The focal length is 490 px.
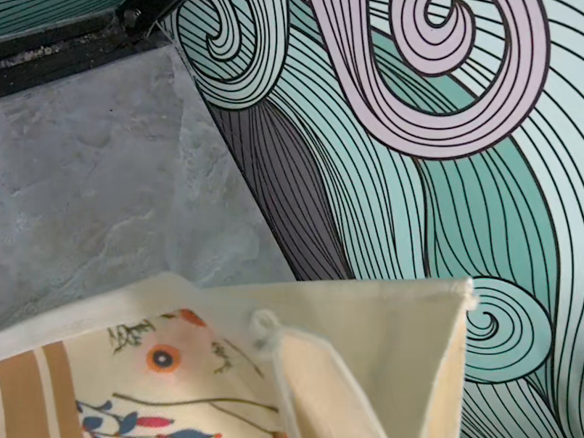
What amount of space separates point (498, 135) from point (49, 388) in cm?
40.8

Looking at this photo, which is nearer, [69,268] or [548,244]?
[69,268]

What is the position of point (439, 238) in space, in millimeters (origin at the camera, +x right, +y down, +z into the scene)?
(159, 23, 523)

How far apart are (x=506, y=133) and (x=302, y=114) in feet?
0.668

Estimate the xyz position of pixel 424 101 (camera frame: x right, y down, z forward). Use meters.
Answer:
(0.125, -0.099, 0.473)

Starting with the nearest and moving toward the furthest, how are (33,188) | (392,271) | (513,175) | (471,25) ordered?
(33,188) < (471,25) < (513,175) < (392,271)

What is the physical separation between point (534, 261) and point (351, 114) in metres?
0.230

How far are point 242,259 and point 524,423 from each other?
39.4 centimetres

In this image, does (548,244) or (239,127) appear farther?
(239,127)

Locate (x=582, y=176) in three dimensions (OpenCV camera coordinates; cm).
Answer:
(25.5, -3.2, 43.4)

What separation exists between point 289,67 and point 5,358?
15.12 inches

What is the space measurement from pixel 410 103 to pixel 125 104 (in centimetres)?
26.6

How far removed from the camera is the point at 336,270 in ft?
1.967

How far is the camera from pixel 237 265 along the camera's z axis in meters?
0.522

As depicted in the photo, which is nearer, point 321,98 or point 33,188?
point 33,188

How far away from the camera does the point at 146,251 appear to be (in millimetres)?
441

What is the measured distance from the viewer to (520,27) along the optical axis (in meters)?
0.412

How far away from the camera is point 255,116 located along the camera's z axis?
56.1cm

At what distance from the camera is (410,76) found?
0.469 metres

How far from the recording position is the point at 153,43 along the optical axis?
0.533 metres

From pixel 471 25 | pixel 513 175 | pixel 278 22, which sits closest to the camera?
pixel 471 25

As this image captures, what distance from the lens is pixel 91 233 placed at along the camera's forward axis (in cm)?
40.6

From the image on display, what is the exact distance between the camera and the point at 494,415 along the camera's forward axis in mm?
587
